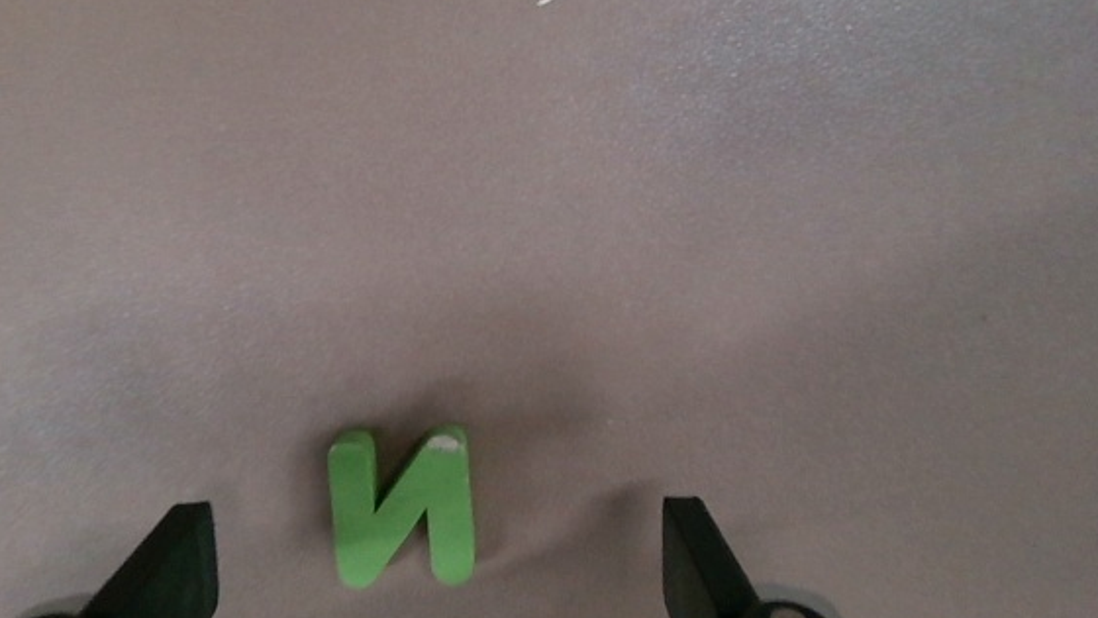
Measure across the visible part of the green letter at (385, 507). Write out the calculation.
True span ≈ 2.9 cm
Endpoints: (335, 510), (472, 504)
Span in the image = √((472 - 335)² + (510 - 504)²) = 137 px
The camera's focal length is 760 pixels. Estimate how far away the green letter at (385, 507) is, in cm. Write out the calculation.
Distance = focal length × true span / span in the image = 760 × 2.9 / 137 = 16.1 cm
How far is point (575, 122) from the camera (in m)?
0.163
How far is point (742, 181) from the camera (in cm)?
16.1
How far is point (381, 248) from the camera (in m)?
0.167
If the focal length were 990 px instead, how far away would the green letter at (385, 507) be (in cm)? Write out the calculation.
Distance = focal length × true span / span in the image = 990 × 2.9 / 137 = 21.0 cm
